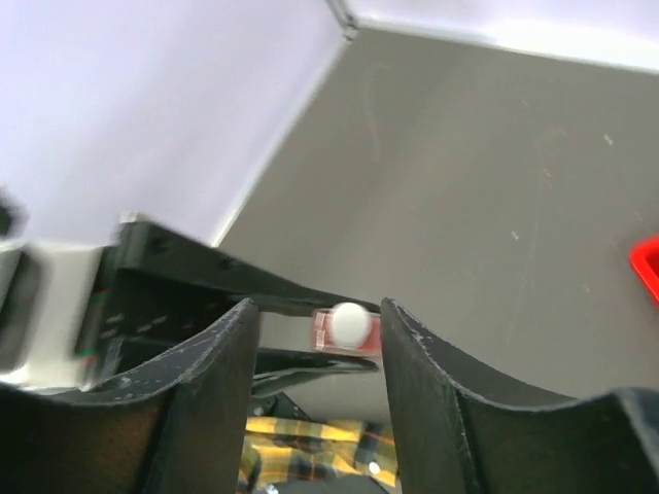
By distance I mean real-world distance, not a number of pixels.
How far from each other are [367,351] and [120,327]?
10.6 centimetres

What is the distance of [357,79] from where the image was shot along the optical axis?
84.5 centimetres

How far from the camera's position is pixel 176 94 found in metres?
0.747

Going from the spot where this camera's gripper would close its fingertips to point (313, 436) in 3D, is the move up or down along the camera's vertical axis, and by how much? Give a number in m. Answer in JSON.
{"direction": "down", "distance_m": 0.238}

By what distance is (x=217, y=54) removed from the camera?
770 mm

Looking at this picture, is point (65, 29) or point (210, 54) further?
point (210, 54)

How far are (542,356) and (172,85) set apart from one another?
748 millimetres

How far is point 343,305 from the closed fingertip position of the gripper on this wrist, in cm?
4.1

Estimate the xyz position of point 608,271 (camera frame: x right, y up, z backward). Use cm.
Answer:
(36.2, -2.7, -51.9)

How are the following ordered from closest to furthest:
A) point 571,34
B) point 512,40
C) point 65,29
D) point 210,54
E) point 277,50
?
point 65,29 → point 571,34 → point 512,40 → point 210,54 → point 277,50

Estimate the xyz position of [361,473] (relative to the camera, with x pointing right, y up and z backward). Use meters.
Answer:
(0.044, -0.300, -0.537)

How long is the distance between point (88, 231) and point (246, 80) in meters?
0.432

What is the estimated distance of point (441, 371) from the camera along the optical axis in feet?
0.271

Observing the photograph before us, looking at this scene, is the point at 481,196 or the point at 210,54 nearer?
the point at 481,196

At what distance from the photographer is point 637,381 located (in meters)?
0.467

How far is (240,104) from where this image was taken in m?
0.854

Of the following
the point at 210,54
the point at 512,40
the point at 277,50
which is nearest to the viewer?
the point at 512,40

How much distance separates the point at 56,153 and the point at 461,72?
2.329 feet

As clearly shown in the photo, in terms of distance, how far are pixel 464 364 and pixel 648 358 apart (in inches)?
20.70

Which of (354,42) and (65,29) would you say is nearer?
(65,29)

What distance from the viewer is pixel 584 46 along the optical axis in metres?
0.630

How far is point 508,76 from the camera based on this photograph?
0.683 meters

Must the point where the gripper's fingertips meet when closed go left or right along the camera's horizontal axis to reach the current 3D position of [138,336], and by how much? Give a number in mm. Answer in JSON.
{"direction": "left", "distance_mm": 78}

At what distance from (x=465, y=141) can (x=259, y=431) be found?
1.860 feet

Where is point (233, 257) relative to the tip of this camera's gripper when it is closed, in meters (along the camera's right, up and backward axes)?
(-0.042, 0.017, -0.044)

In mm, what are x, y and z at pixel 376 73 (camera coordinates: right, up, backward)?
(97, 365, -829)

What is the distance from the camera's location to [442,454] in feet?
0.230
